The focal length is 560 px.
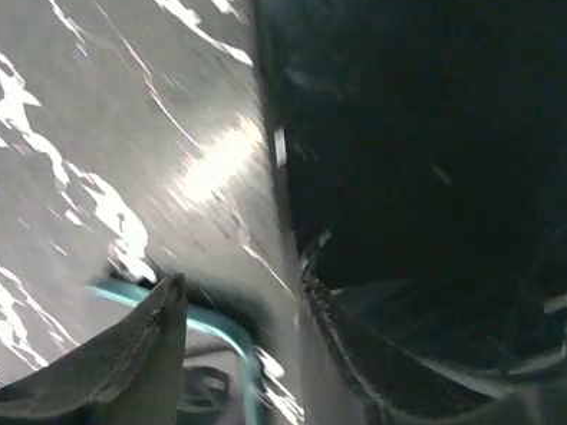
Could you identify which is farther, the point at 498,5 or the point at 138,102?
the point at 138,102

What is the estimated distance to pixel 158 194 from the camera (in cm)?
17.9

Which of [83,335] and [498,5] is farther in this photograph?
[83,335]

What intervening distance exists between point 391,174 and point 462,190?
0.017 meters

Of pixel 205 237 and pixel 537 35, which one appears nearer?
pixel 537 35

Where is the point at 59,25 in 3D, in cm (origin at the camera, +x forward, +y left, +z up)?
(15.8, 6.5, 5.4)

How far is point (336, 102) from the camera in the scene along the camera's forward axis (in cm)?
13.7

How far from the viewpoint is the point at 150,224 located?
0.188 metres

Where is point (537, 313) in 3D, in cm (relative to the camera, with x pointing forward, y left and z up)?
(14.7, -6.5, -2.6)

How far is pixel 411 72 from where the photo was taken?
0.126 m

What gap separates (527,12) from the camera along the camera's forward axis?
0.111 meters

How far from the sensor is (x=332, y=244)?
162 millimetres

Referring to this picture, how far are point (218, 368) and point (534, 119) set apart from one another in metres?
0.143

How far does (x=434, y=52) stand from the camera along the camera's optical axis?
0.401 ft

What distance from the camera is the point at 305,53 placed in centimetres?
13.4

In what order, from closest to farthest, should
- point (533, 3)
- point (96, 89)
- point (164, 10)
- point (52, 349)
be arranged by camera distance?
1. point (533, 3)
2. point (164, 10)
3. point (96, 89)
4. point (52, 349)

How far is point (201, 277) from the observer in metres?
0.192

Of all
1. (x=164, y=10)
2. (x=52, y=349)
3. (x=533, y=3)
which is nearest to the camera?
(x=533, y=3)

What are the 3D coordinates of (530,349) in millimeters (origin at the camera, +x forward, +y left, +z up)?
(154, -66, -37)

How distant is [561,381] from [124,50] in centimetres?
15.0

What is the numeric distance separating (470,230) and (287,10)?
6.9cm

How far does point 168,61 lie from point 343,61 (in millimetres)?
49

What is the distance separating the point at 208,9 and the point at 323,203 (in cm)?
5.8
